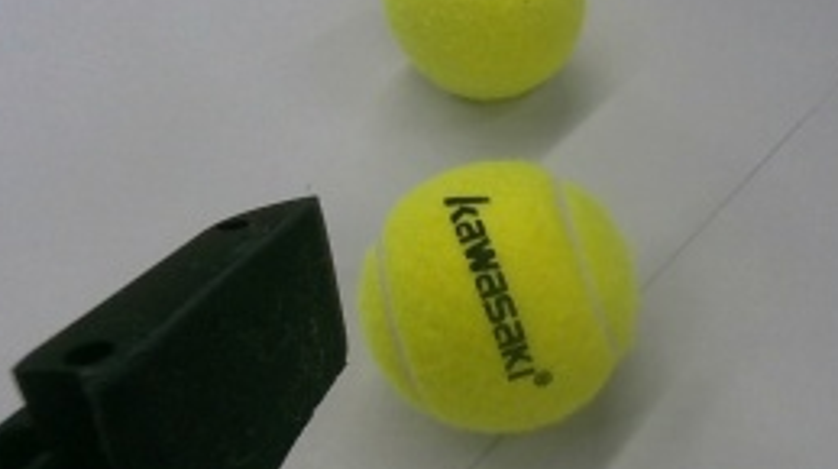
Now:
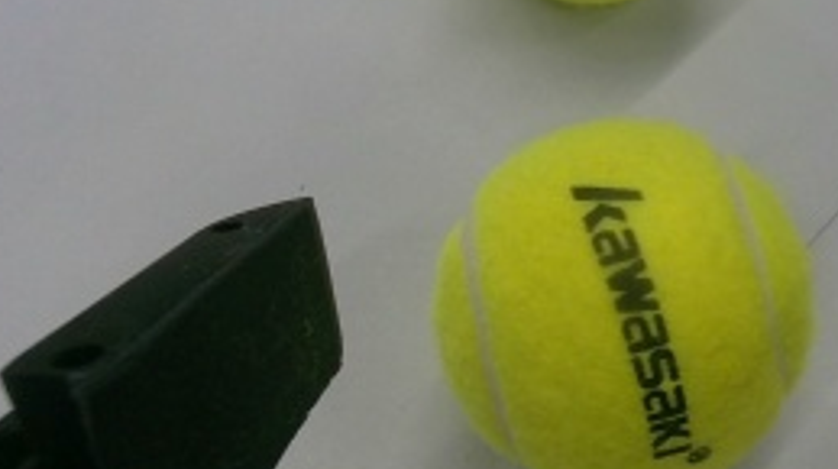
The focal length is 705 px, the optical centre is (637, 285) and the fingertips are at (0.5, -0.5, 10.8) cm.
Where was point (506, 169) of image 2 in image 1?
[405, 196]
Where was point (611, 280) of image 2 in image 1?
[467, 252]
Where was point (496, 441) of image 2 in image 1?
[402, 386]
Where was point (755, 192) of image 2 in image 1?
[578, 201]
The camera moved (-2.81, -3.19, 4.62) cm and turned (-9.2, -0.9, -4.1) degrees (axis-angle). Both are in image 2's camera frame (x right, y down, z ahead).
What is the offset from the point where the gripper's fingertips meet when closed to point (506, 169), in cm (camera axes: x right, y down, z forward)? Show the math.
Match in image 1: (405, 196)
Lens distortion: small
Without the rotation = (405, 196) rotated by (9.2, 0.9, 4.1) degrees = (420, 62)
Shift in y = 62 - 169 = -107 px
Pixels from centre = 62 - 285 = -223 px
Depth = (focal length * move down - pixels from centre * move ahead) / shift = (705 * (-3.19) - (-223) * 4.62) / (-107) = (-2248.95 - (-1030.26)) / (-107) = -1218.69 / (-107) = 11.4 cm
Right of the camera = (x - centre x) * depth / focal length = (506 - 637) * 11.4 / 705 = -2.1 cm
Down from the camera = (y - centre y) * depth / focal length = (169 - 285) * 11.4 / 705 = -1.9 cm
From the fingertips = (right, down, depth) - fingertips = (-2.1, -1.9, 11.4) - (0.5, -0.5, 10.8) = (-2.6, -1.4, 0.6) cm
If I closed now, would that point be between the fingertips? maybe
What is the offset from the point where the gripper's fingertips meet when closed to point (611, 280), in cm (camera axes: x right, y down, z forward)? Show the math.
Match in image 1: (467, 252)
Lens distortion: small
Without the rotation = (467, 252) rotated by (9.2, 0.9, 4.1) degrees = (482, 125)
Shift in y = 125 - 280 = -155 px
Pixels from centre = 125 - 285 = -160 px
Depth = (focal length * move down - pixels from centre * move ahead) / shift = (705 * (-3.19) - (-160) * 4.62) / (-155) = (-2248.95 - (-739.2)) / (-155) = -1509.75 / (-155) = 9.7 cm
Right of the camera = (x - centre x) * depth / focal length = (611 - 637) * 9.7 / 705 = -0.4 cm
Down from the camera = (y - centre y) * depth / focal length = (280 - 285) * 9.7 / 705 = -0.1 cm
From the fingertips = (right, down, depth) - fingertips = (-0.4, -0.1, 9.7) - (0.5, -0.5, 10.8) = (-0.9, 0.4, -1.1) cm
If I closed now, would that point be between the fingertips? yes
